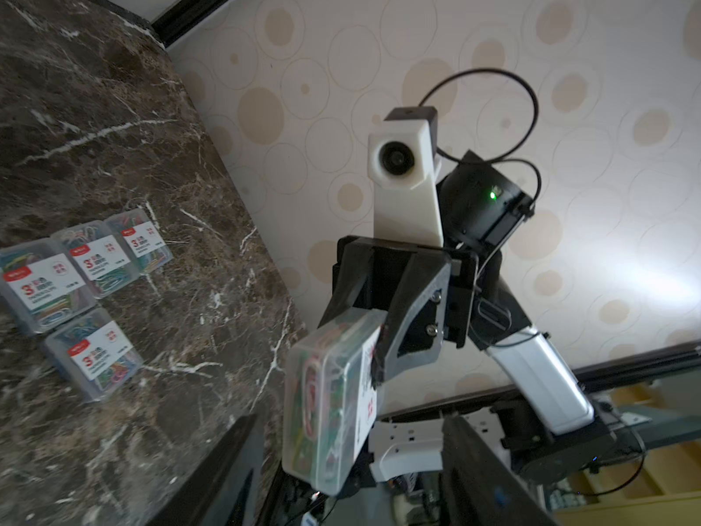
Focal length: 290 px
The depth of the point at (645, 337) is 656 mm.
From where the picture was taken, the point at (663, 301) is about 626 mm away.
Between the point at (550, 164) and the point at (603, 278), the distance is 264 mm.
